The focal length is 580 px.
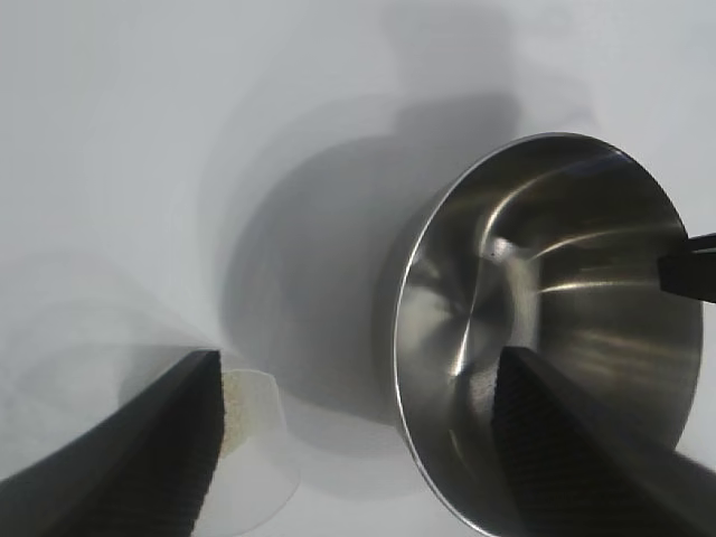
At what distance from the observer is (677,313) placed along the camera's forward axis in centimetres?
31.9

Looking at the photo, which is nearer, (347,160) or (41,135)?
(41,135)

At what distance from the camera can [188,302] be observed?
1.042 feet

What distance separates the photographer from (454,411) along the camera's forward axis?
336 millimetres

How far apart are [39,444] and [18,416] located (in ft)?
0.06

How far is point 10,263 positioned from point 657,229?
0.33m

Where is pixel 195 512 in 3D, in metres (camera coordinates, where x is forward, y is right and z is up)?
(0.107, -0.031, -0.048)

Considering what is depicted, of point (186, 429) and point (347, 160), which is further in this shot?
point (347, 160)

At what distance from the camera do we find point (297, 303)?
343 mm

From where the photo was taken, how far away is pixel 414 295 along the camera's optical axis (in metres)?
0.35

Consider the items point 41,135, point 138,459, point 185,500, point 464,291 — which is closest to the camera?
point 138,459

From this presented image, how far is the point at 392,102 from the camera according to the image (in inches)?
14.63

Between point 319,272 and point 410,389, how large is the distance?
8.7cm

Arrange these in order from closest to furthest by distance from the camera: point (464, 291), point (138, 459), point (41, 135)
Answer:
point (138, 459)
point (41, 135)
point (464, 291)

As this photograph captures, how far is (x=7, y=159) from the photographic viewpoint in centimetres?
28.3

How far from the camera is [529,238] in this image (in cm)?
33.7

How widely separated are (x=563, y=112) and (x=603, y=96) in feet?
0.13

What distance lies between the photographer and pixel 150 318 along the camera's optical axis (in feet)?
1.02

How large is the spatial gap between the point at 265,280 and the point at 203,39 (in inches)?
5.48

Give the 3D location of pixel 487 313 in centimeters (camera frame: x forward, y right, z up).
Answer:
(36.1, 7.6, -3.8)

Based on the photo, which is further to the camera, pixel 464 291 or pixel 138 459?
pixel 464 291

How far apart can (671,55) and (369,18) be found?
263 millimetres

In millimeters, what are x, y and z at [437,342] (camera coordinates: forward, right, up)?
(347, 44, -54)
